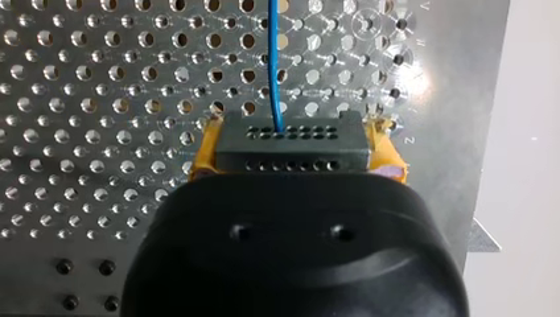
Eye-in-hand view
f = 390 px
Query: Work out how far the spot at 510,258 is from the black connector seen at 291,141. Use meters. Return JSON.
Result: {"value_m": 0.256}
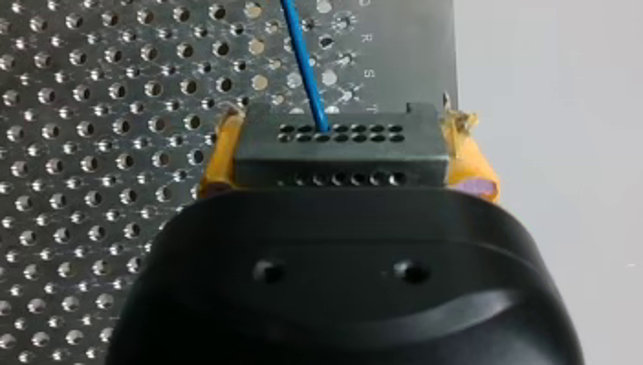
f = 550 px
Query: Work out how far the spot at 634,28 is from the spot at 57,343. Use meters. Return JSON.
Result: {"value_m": 0.381}
